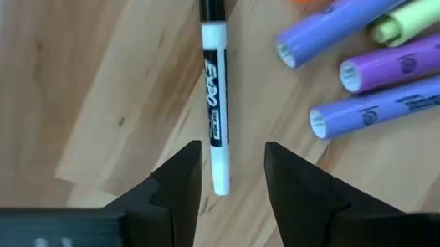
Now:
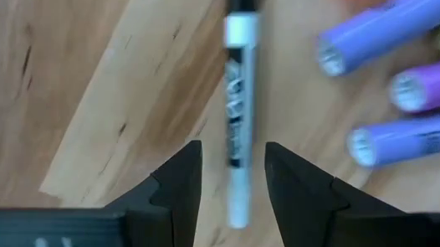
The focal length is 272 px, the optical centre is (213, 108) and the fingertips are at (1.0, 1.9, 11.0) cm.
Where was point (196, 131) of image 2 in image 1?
[183, 116]
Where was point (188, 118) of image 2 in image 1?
[176, 107]
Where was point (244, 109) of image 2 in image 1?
[220, 98]
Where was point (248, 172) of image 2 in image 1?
[228, 149]
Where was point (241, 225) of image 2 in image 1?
[224, 193]
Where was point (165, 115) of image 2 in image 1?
[157, 107]
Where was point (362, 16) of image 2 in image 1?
[310, 18]
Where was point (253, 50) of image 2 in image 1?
[225, 51]
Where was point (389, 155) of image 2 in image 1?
[340, 128]
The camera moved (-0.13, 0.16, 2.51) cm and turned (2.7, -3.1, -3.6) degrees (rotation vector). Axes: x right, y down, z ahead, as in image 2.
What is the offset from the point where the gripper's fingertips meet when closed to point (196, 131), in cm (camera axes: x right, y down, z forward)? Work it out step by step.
Same point in image 1: (183, 116)
Lens distortion: small
Corrected for the turn = (183, 116) rotated by (-2.7, 3.1, 3.6) degrees = (197, 127)
Parallax in y = 127 - 131 = -4 px, too small to triangulate
Depth by eye ≈ 11.5 cm
Right of the camera = (x - centre x) × depth / focal length = (196 - 213) × 11.5 / 272 = -0.7 cm
Down from the camera = (y - centre y) × depth / focal length = (131 - 108) × 11.5 / 272 = 1.0 cm
From the fingertips = (right, down, depth) - fingertips = (-0.7, 1.0, 11.5) - (1.0, 1.9, 11.0) = (-1.7, -0.9, 0.5) cm
Is that point where the fingertips would close? maybe
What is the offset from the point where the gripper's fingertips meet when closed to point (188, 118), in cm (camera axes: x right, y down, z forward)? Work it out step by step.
Same point in image 1: (176, 107)
Lens distortion: small
Corrected for the turn = (176, 107) rotated by (-2.7, 3.1, 3.6) degrees = (191, 118)
Parallax in x = 191 - 188 = 3 px, too small to triangulate
Depth by eye ≈ 11.3 cm
Right of the camera = (x - centre x) × depth / focal length = (188 - 213) × 11.3 / 272 = -1.0 cm
Down from the camera = (y - centre y) × depth / focal length = (118 - 108) × 11.3 / 272 = 0.4 cm
From the fingertips = (right, down, depth) - fingertips = (-1.0, 0.4, 11.3) - (1.0, 1.9, 11.0) = (-2.0, -1.5, 0.3) cm
Is that point where the fingertips would close? maybe
